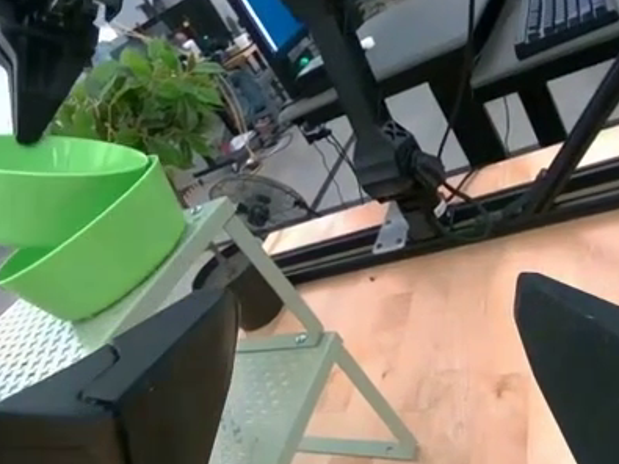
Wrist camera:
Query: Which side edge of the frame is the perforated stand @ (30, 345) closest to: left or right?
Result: left
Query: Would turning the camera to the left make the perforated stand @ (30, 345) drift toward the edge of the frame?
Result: no
